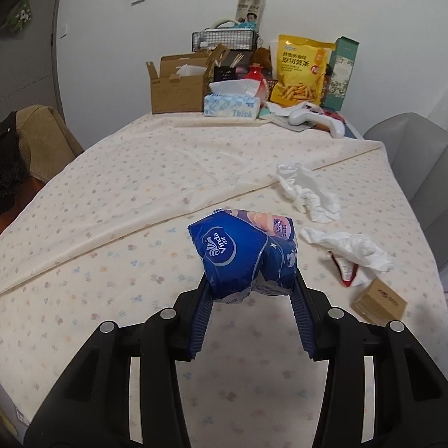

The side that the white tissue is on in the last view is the right.
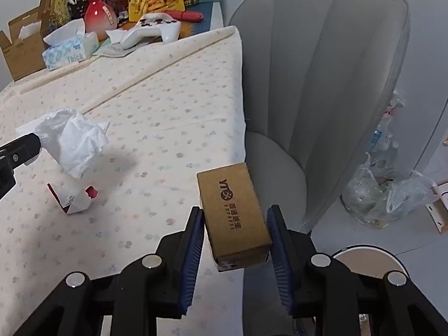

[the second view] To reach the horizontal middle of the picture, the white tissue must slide right.
